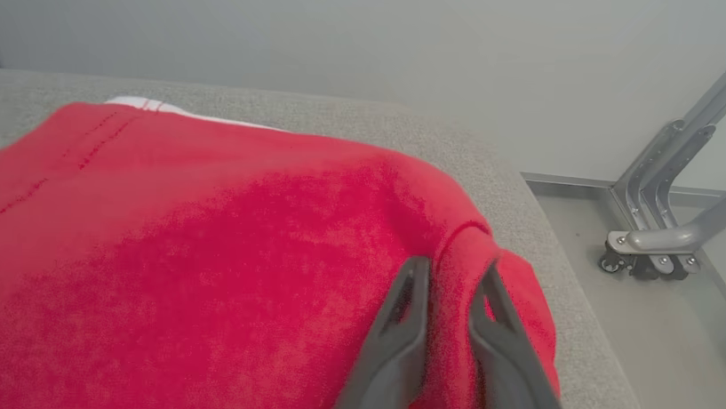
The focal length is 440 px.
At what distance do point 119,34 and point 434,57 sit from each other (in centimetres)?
35.3

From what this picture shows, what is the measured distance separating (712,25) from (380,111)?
1.662ft

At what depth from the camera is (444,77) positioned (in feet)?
1.843

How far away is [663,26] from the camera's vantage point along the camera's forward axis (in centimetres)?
49.3

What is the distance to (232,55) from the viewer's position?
538mm

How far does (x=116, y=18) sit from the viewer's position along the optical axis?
0.498 metres

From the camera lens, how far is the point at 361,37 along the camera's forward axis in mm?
518

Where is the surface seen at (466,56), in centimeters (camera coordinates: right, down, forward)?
(13.0, -18.7, 53.6)

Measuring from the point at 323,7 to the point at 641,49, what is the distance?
1.351 ft

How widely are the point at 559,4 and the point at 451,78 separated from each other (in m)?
0.158

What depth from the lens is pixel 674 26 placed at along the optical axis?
492 millimetres

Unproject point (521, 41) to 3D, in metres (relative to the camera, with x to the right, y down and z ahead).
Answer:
(0.196, -0.204, 0.517)

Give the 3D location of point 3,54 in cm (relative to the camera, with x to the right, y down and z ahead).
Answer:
(-39.0, -16.4, 52.7)

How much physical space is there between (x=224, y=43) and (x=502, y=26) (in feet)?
1.065

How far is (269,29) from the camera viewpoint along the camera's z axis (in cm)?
51.1

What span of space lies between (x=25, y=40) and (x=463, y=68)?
49.1cm

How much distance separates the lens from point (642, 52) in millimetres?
525

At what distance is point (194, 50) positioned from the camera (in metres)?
0.531
